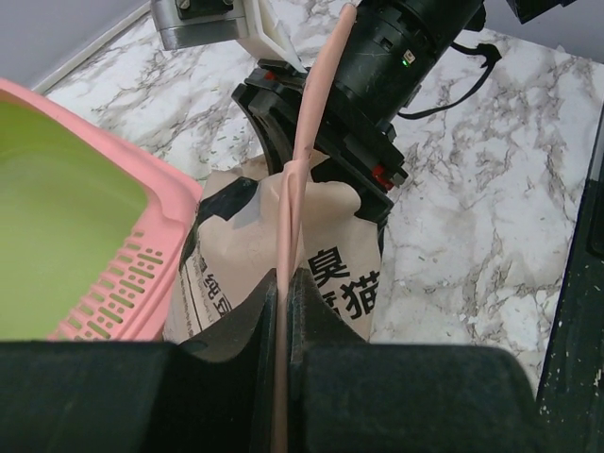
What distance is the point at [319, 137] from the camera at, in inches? about 7.4 in
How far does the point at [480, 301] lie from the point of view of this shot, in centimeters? about 38.3 cm
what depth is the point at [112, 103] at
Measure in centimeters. about 51.8 cm
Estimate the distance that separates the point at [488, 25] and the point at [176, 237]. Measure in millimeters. about 633 mm
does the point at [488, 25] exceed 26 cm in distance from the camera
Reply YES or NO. YES
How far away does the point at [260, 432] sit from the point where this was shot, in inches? about 2.7 in
